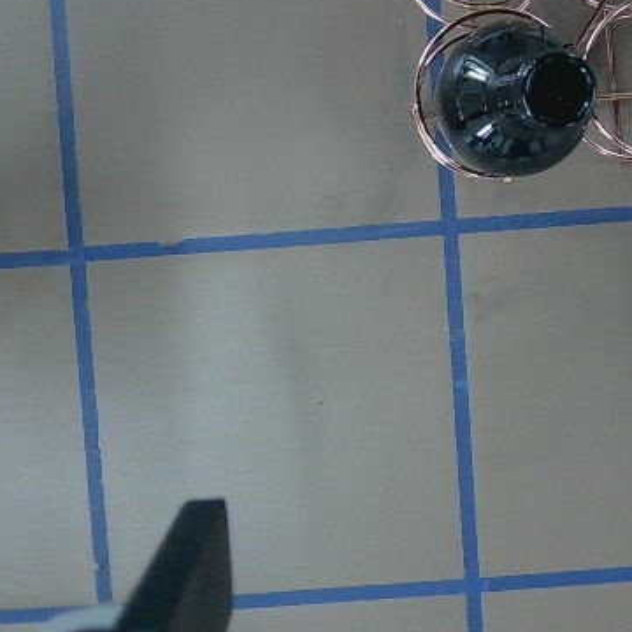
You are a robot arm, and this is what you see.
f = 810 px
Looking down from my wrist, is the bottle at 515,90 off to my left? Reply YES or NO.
NO
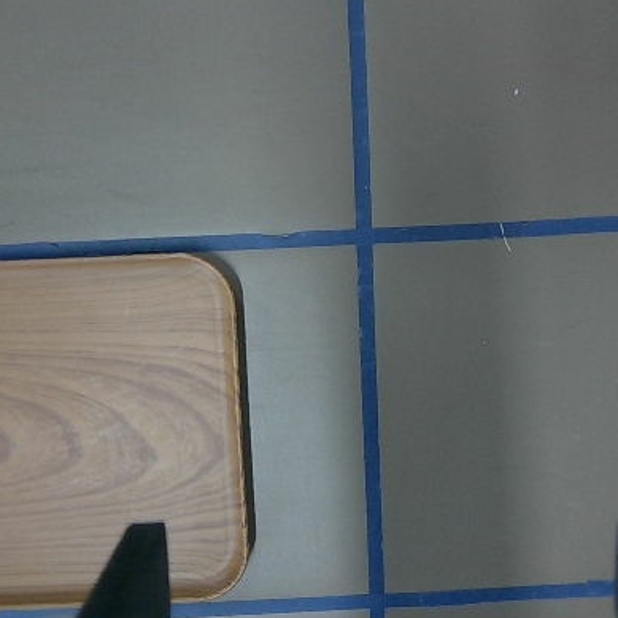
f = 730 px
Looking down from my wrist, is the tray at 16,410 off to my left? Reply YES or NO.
YES
